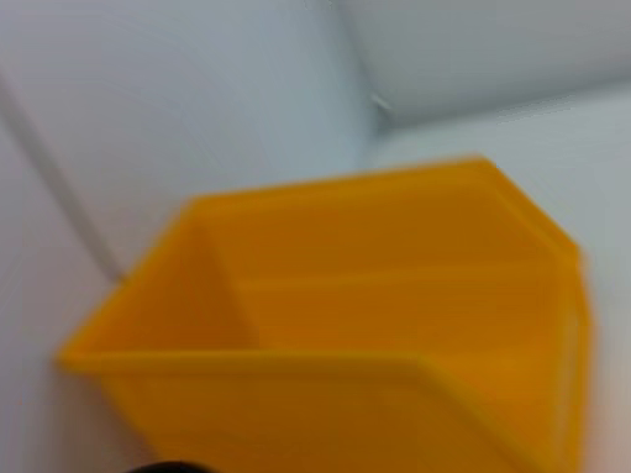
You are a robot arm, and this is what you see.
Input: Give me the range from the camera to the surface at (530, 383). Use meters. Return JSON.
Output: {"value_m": 0.40}
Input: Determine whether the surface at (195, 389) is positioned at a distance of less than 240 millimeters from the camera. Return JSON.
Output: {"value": false}
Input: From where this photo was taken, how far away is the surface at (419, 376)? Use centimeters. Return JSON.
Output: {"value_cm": 27}
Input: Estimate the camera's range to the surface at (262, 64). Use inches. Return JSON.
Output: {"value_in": 22}
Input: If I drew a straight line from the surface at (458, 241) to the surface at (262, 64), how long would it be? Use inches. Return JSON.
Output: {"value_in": 10}
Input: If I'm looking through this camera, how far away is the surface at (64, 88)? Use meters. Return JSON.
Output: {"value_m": 0.39}
